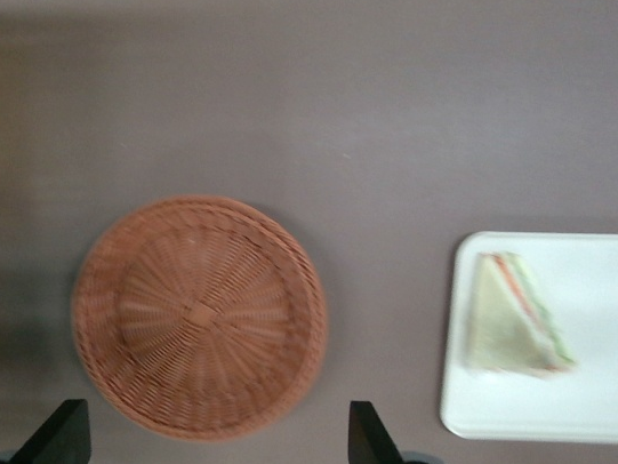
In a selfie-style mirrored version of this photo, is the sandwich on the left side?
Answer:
Yes
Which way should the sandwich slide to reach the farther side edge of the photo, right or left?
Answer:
Left
